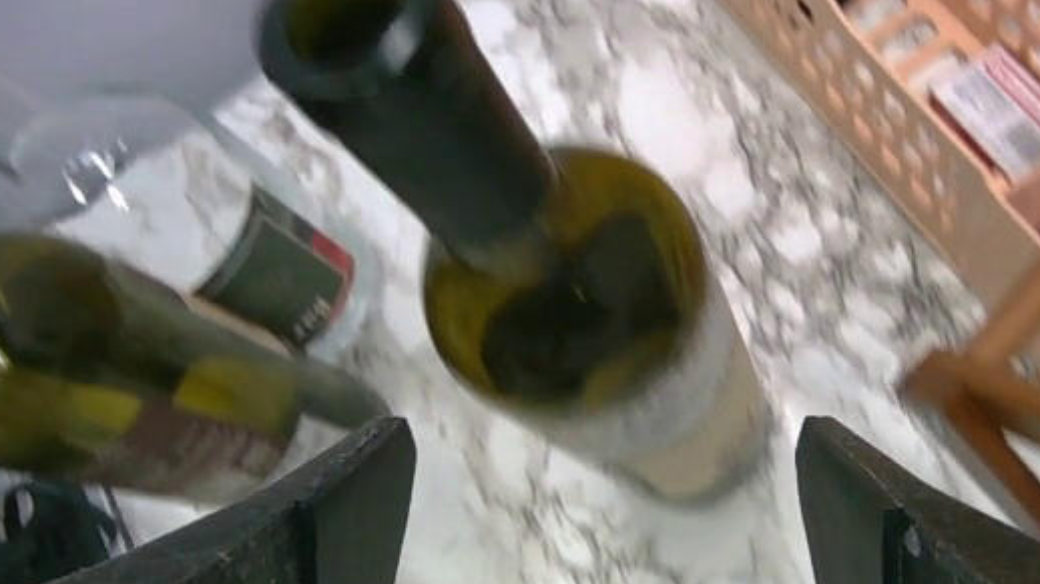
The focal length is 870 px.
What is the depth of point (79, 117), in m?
0.316
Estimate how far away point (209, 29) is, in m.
0.526
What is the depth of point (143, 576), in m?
0.081
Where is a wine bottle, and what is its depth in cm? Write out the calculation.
Pixel: (579, 314)
Edge pixels: (426, 317), (588, 147)
Apparent size = √((588 - 426)² + (317 - 147)²) = 235 px
True size ≈ 5.7 cm
Distance from the camera = focal length × true size / apparent size = 870 × 5.7 / 235 = 21.1 cm
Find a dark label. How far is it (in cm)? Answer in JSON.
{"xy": [282, 277], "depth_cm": 37.5}
